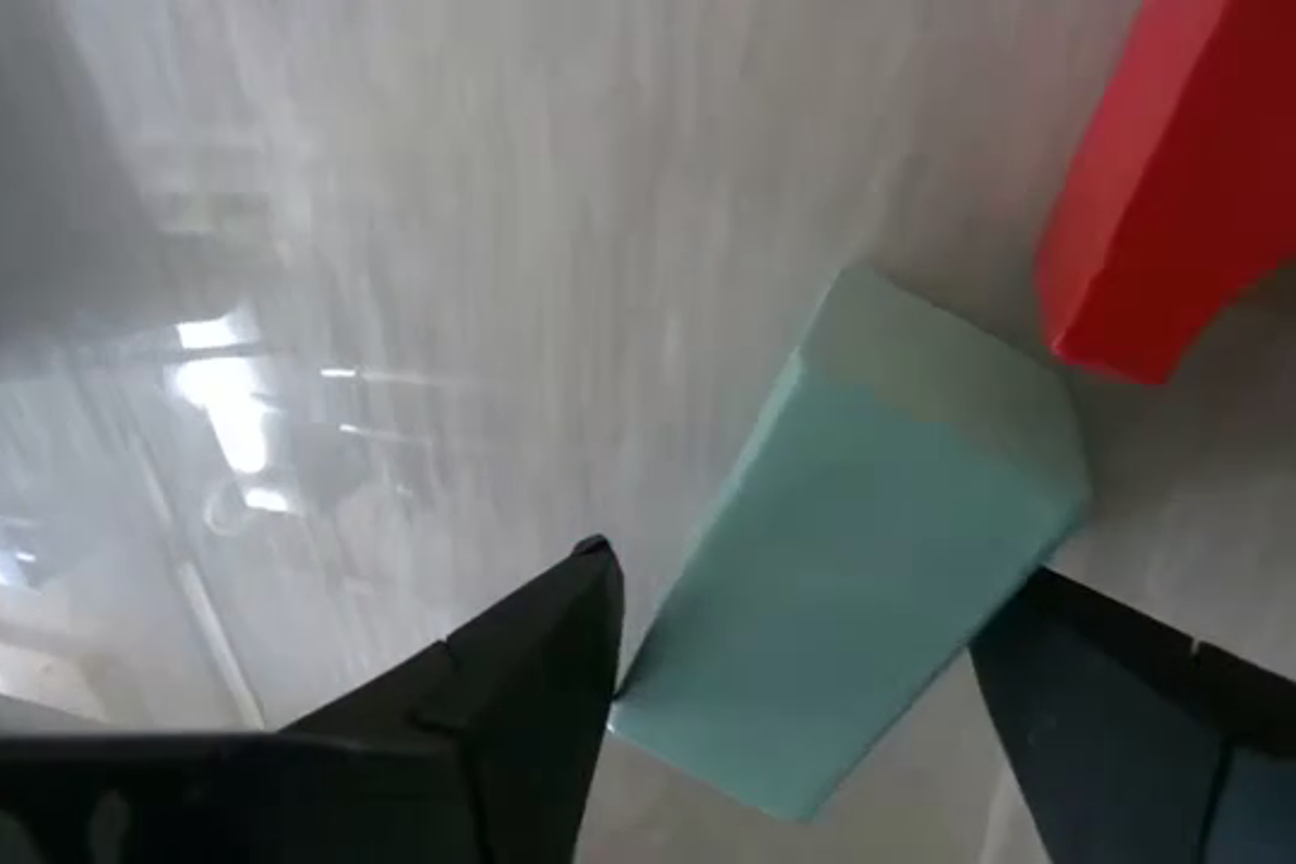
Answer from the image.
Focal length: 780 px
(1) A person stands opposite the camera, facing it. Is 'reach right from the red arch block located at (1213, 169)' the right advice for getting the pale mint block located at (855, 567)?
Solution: Yes.
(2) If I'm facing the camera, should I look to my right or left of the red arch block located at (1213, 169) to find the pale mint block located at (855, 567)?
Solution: Right.
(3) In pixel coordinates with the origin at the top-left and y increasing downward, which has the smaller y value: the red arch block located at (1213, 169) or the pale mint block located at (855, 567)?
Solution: The red arch block.
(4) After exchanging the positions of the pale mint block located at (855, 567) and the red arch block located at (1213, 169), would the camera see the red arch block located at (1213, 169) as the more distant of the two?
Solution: Yes.
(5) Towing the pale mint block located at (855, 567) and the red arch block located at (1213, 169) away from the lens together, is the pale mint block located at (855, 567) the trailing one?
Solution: No.
